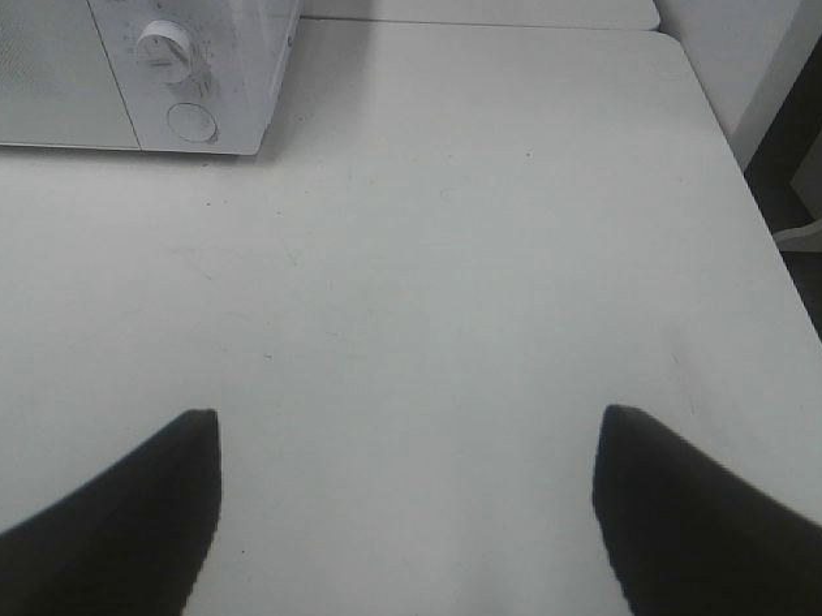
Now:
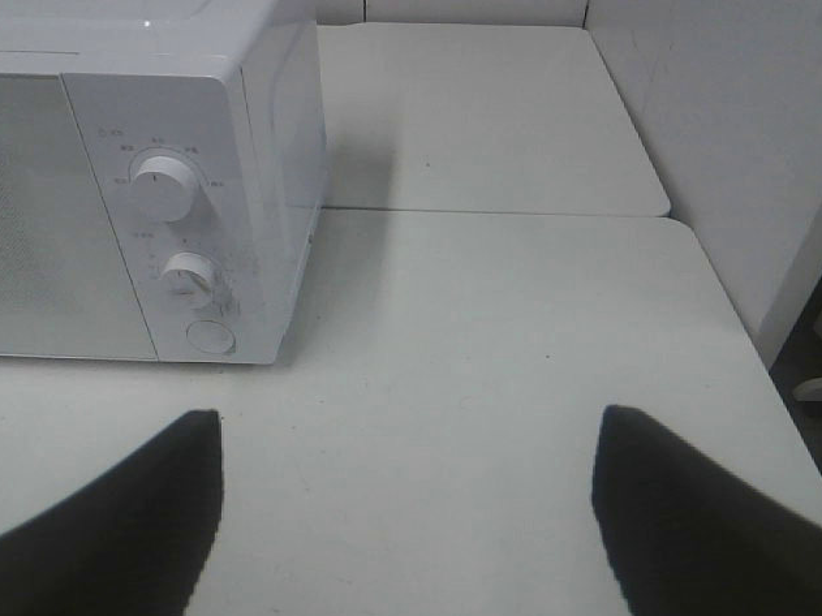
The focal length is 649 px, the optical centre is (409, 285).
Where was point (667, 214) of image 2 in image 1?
[657, 27]
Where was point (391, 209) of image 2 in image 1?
[374, 19]
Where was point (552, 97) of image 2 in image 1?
out of view
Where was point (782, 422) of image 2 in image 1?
[748, 210]
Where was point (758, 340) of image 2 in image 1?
[735, 141]
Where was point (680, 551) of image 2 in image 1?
on the gripper
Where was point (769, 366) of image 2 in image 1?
[744, 167]
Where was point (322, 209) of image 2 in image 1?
[301, 17]
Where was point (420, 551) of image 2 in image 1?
[400, 312]
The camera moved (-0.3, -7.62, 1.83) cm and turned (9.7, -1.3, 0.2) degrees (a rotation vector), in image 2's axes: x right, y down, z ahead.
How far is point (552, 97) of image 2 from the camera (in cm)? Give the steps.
Same point in image 1: out of view, so can't triangulate
Estimated depth ≈ 93.1 cm
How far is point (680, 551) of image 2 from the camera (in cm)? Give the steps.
Same point in image 1: it moves with the camera, so can't triangulate
Estimated depth ≈ 9.0 cm
